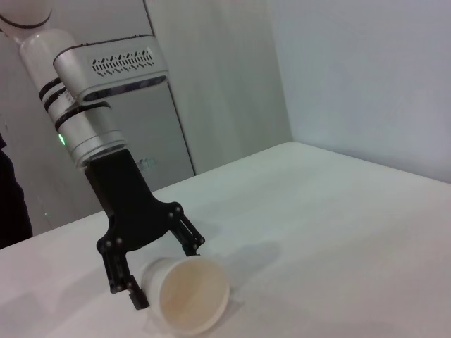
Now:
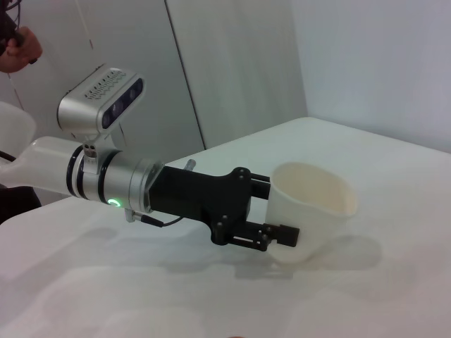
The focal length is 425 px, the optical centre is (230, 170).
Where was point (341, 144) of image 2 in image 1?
[325, 168]
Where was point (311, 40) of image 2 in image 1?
[291, 69]
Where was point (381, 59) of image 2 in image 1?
[358, 86]
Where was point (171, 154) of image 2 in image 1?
[160, 181]
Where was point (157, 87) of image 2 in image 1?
[144, 116]
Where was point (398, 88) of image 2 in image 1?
[376, 113]
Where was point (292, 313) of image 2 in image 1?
out of view
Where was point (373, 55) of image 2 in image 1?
[351, 82]
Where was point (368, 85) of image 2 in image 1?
[348, 110]
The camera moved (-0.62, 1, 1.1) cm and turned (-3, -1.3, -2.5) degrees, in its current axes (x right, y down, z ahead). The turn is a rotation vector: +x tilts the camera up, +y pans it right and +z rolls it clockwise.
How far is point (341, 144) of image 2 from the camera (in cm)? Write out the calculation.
Same point in image 1: (325, 168)
Lens distortion: small
Corrected for the turn = (325, 168) rotated by (3, 1.3, 2.5) degrees = (336, 150)
Disparity in y = 150 - 144 = 6 px, too small to triangulate
Depth by eye ~ 72.2 cm
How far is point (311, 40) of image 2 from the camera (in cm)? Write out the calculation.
Same point in image 1: (291, 69)
Lens distortion: small
Corrected for the turn = (291, 69) rotated by (3, 1.3, 2.5) degrees = (307, 48)
Disparity in y = 48 - 40 = 8 px, too small to triangulate
Depth by eye ~ 79.7 cm
